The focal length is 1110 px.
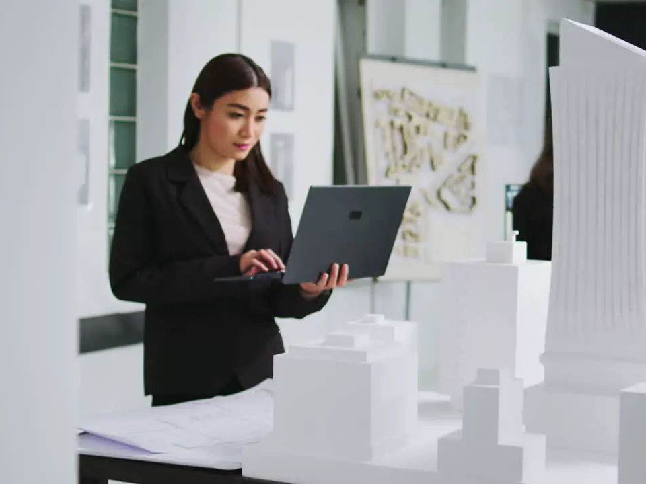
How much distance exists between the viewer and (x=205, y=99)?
8.60 feet

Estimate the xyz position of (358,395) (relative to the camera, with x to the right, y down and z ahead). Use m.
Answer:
(0.05, 0.21, 1.53)

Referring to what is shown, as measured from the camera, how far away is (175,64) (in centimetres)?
464

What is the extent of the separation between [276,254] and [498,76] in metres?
5.28

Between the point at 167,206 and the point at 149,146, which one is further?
the point at 149,146

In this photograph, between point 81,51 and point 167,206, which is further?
point 81,51

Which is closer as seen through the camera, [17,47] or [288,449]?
[17,47]

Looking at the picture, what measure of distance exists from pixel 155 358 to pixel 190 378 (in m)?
0.10

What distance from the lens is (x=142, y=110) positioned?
465 cm

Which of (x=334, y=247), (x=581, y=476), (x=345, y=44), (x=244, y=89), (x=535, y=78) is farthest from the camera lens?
(x=535, y=78)

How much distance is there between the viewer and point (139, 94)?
15.3ft

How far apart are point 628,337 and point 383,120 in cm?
445

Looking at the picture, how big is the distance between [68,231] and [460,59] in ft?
21.6

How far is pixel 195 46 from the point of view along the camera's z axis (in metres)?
4.75

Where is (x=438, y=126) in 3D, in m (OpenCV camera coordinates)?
(0.68, -0.68, 6.51)

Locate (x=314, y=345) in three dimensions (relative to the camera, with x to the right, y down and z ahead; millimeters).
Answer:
(-12, 149, 1599)

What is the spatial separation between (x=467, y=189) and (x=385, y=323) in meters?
5.05

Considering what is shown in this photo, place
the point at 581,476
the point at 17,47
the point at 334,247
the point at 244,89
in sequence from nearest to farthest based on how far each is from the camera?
the point at 17,47 < the point at 581,476 < the point at 334,247 < the point at 244,89

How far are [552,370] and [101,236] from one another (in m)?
2.89

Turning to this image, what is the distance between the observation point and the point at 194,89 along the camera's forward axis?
272 centimetres

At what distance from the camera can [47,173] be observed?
0.95 metres

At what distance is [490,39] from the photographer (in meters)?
7.60

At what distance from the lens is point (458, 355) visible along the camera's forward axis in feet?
6.40
